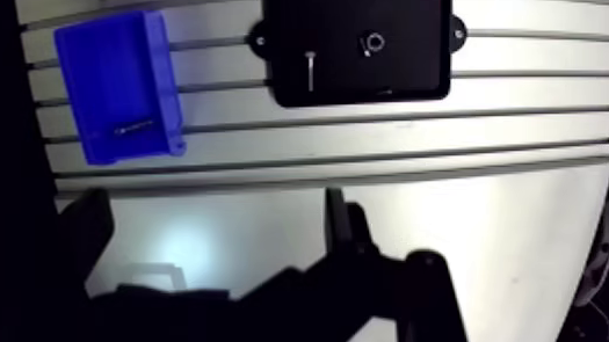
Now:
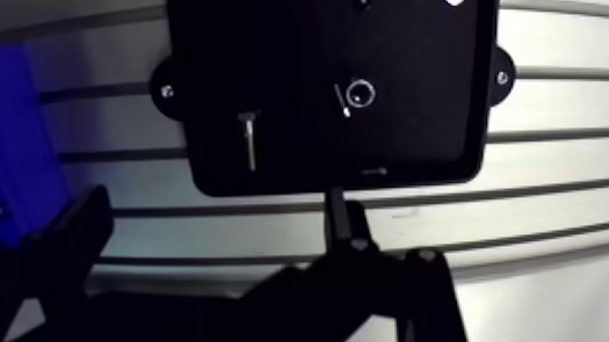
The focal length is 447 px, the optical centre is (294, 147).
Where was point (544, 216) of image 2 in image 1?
[501, 132]
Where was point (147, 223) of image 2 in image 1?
[235, 134]
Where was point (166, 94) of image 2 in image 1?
[260, 42]
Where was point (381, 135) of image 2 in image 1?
[387, 69]
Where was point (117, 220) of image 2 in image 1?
[217, 134]
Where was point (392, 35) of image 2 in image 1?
[392, 9]
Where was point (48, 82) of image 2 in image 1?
[176, 36]
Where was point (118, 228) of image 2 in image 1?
[219, 141]
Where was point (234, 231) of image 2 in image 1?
[295, 138]
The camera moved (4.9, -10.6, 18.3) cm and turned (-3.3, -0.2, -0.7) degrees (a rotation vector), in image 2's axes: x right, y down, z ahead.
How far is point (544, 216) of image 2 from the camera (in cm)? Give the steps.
In image 1: (501, 132)
Lens distortion: too large to triangulate
Depth by eye ≈ 33.8 cm
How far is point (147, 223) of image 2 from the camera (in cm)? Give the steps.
In image 1: (235, 134)
Lens distortion: too large to triangulate
Depth by eye ≈ 33.4 cm
